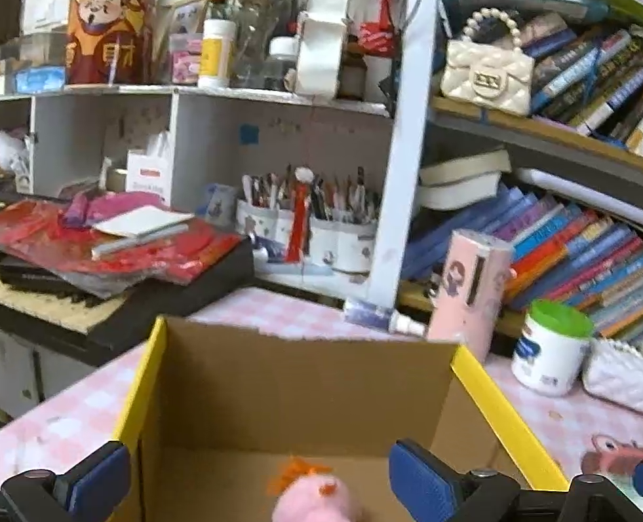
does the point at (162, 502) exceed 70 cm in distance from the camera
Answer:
no
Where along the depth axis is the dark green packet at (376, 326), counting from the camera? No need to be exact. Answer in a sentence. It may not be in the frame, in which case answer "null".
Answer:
null
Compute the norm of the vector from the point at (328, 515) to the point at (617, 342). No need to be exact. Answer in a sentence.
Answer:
It comes to 61 cm.
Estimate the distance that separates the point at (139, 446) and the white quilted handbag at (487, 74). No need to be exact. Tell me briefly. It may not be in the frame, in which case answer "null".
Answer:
59 cm or so.
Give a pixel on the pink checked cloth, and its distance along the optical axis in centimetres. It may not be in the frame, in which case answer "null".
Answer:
(608, 422), 52 cm
